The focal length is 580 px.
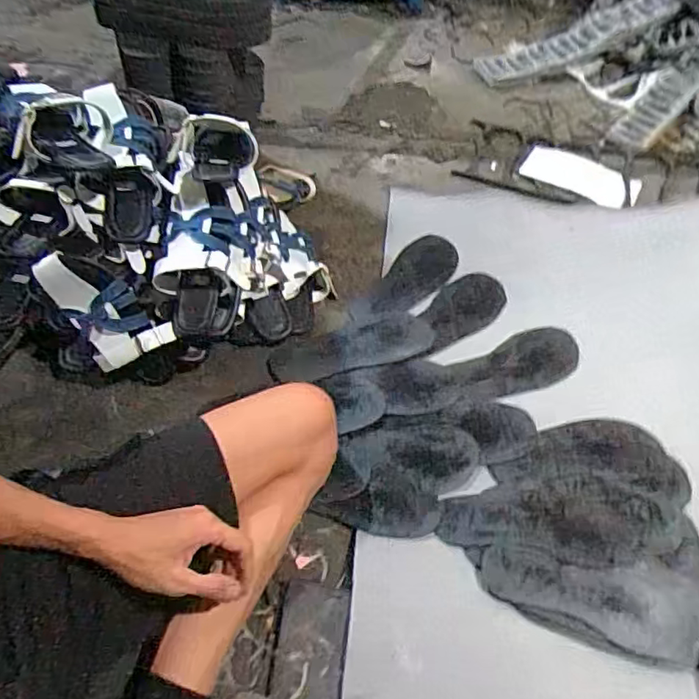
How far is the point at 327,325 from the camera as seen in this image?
0.924 metres

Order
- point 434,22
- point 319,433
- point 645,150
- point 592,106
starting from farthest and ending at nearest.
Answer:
1. point 434,22
2. point 592,106
3. point 645,150
4. point 319,433

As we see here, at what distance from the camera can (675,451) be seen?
2.709 ft

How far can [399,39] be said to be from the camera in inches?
60.51

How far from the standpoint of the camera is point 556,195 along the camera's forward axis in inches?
46.28

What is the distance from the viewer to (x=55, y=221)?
0.733 meters

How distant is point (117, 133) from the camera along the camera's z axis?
73.6 cm

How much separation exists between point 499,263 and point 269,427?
56.8 centimetres

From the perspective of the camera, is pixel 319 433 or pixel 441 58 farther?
pixel 441 58

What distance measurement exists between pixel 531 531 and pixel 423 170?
76.7cm

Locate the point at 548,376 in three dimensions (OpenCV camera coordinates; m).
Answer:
(0.309, 0.042, 0.894)

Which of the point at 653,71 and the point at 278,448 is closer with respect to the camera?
the point at 278,448

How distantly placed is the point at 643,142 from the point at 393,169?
0.581 m

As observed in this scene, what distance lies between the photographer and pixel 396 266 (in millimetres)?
1017

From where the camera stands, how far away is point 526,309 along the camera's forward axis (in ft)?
3.185

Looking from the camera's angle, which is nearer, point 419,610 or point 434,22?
point 419,610

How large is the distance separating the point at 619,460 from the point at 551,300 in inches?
11.78

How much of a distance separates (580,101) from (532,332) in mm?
810

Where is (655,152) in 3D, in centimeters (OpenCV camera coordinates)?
(68.1, -43.9, 128.4)

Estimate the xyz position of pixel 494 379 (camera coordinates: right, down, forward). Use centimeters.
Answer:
(22.2, 4.6, 88.4)

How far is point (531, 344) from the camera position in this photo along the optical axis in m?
0.930

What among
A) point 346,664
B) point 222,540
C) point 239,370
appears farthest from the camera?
point 239,370

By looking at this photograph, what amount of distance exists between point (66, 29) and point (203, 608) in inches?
56.28
